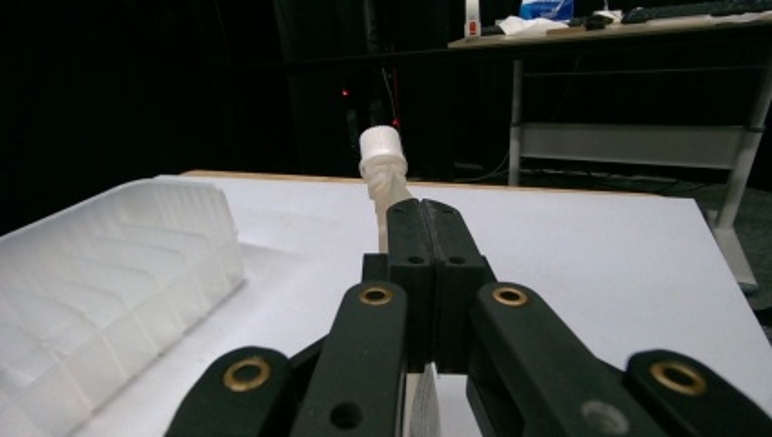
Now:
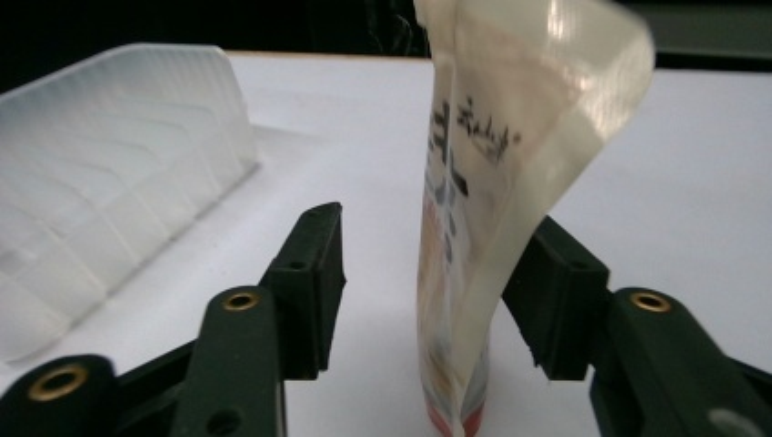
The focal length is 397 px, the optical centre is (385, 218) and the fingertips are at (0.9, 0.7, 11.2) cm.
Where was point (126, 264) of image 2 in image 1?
[115, 382]
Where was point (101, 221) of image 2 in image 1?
[99, 341]
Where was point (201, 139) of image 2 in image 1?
[195, 263]
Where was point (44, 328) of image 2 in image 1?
out of view
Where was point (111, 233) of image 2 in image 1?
[107, 352]
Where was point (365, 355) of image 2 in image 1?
out of view
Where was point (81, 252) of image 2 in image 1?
[77, 371]
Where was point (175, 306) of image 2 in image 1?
[159, 422]
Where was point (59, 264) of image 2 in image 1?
[55, 385]
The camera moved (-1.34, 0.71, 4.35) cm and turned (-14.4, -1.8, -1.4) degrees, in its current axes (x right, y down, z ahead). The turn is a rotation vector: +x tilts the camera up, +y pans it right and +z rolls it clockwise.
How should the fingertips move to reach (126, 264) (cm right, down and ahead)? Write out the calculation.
In image 1: (115, 382)
Lens distortion: small
Corrected for the turn = (115, 382) rotated by (14.4, 1.8, 1.4) degrees = (147, 266)
Disparity in x = 147 - 126 = 21 px
Pixels from centre = 147 - 385 = -238 px
Depth = (focal length * move right - pixels from centre * move ahead) / disparity = (397 * (-1.34) - (-238) * 4.35) / 21 = (-531.98 - (-1035.3)) / 21 = 503.32 / 21 = 24.0 cm
Right of the camera = (x - centre x) * depth / focal length = (126 - 385) * 24.0 / 397 = -15.7 cm
Down from the camera = (y - centre y) * depth / focal length = (264 - 218) * 24.0 / 397 = 2.8 cm
Offset = (right, down, depth) - fingertips = (-15.7, 2.8, 24.0) - (0.9, 0.7, 11.2) = (-16.6, 2.1, 12.8) cm
If I closed now, would that point be between the fingertips? no
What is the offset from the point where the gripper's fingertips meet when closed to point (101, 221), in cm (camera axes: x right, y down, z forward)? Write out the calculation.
In image 1: (99, 341)
Lens distortion: small
Corrected for the turn = (99, 341) rotated by (14.4, 1.8, 1.4) degrees = (127, 230)
Disparity in x = 127 - 101 = 26 px
Pixels from centre = 127 - 385 = -258 px
Depth = (focal length * move right - pixels from centre * move ahead) / disparity = (397 * (-1.34) - (-258) * 4.35) / 26 = (-531.98 - (-1122.3)) / 26 = 590.32 / 26 = 22.7 cm
Right of the camera ~ -16.5 cm
Down from the camera ~ 0.2 cm
Offset = (right, down, depth) - fingertips = (-16.5, 0.2, 22.7) - (0.9, 0.7, 11.2) = (-17.4, -0.5, 11.5) cm
If I closed now, would that point be between the fingertips? no
